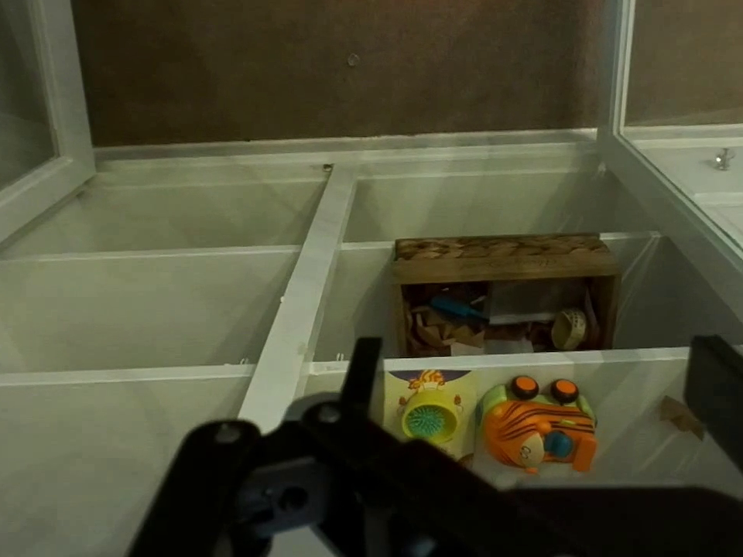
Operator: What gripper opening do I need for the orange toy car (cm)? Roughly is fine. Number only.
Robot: 12
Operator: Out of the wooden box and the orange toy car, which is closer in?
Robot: orange toy car
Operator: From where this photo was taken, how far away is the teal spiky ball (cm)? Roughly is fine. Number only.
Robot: 59
